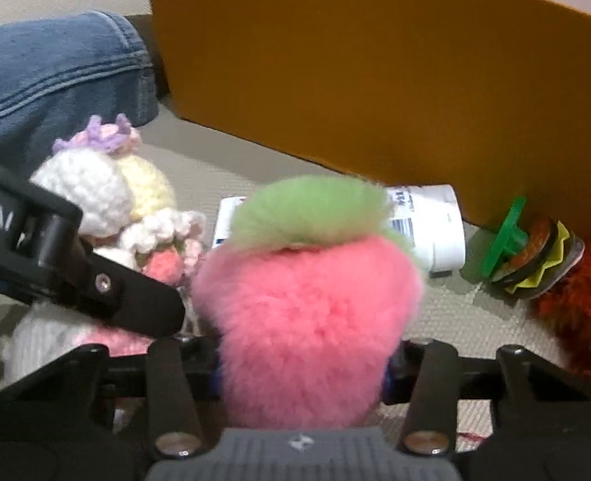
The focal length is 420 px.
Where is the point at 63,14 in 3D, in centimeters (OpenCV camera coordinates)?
(-22.5, -21.2, 31.9)

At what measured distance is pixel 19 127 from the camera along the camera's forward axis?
217mm

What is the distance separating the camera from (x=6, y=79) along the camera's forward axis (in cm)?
21.0

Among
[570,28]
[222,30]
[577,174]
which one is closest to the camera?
[570,28]

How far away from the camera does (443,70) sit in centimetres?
15.2

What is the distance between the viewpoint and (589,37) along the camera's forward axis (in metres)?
0.11

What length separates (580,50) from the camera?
0.12 metres

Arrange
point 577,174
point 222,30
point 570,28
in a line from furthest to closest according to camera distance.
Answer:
point 222,30 > point 577,174 > point 570,28

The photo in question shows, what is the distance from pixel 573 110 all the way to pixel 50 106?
290 mm

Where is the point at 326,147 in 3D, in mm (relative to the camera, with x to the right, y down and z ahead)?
(17, -51, 226)

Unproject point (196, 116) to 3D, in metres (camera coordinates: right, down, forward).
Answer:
(-0.068, -0.083, 0.274)

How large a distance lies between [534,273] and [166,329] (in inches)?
5.69

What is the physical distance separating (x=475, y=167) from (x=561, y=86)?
0.184 ft

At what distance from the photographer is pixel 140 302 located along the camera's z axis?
12.3 cm

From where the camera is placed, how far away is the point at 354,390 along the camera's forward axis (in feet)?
0.33

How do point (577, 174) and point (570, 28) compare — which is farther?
point (577, 174)

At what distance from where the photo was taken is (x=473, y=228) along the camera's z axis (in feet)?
0.66

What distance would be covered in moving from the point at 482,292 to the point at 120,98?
260mm

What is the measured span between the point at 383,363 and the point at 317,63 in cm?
14.6

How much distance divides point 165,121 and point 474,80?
21.7 centimetres

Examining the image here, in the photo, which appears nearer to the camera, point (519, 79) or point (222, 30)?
point (519, 79)

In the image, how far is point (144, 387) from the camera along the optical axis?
0.09 meters

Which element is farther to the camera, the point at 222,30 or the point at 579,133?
the point at 222,30
